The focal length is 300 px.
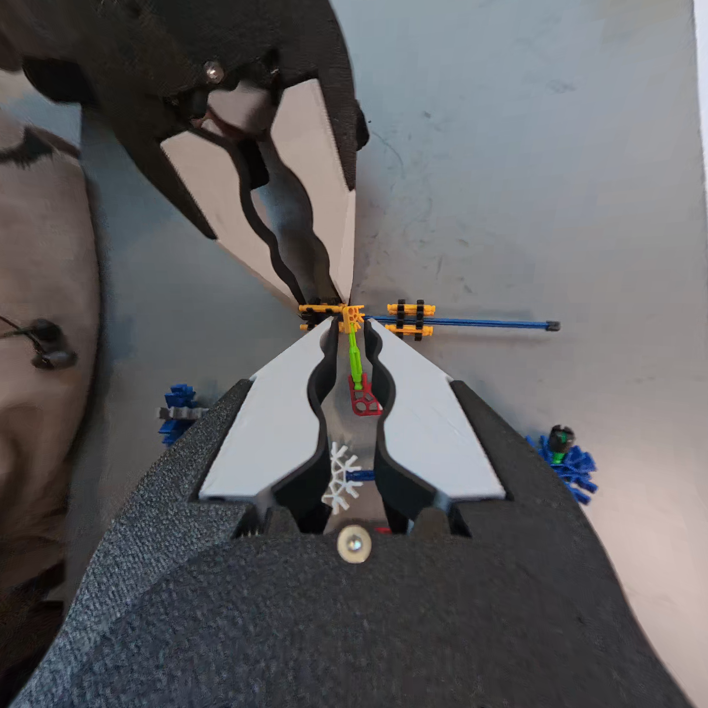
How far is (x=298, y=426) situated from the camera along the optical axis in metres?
0.080

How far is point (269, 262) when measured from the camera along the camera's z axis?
0.500 ft

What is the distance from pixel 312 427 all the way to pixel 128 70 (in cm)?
13.8

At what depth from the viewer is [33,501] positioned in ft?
0.682

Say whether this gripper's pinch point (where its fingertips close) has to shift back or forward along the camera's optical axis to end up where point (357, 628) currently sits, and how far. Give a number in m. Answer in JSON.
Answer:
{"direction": "back", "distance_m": 0.110}

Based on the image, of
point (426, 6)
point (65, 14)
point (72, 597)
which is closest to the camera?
point (65, 14)

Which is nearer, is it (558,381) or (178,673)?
(178,673)

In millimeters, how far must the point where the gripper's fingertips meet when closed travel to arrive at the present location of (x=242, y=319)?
88

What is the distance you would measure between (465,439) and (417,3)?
267 mm

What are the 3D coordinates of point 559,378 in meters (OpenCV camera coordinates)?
(0.113, 0.013, 0.163)

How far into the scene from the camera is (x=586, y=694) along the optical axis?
0.037 metres

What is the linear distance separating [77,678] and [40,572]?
0.311m

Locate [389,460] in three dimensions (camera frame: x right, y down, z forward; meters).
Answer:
(0.008, 0.025, 0.071)

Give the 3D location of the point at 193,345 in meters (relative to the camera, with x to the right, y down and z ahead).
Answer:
(-0.111, -0.006, 0.205)

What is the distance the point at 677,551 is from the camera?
0.149 meters

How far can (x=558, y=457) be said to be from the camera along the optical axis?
0.440 ft

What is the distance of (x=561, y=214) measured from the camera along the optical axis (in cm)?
16.6

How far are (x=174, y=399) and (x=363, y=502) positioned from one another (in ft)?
0.418

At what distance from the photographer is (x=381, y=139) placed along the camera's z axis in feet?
0.615

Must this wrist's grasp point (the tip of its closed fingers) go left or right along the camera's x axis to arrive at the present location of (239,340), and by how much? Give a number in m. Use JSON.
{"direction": "left", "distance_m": 0.077}

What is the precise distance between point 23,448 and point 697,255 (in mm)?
401

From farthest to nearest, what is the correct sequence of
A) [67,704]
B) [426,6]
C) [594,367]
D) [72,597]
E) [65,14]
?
[72,597] > [426,6] > [594,367] > [65,14] > [67,704]

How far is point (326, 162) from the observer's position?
12.7 centimetres

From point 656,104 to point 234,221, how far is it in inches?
9.08

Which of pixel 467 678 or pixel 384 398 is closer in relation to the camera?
pixel 467 678

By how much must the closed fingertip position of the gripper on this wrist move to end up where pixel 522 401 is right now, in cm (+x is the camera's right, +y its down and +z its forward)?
(9.4, 4.1, 1.3)
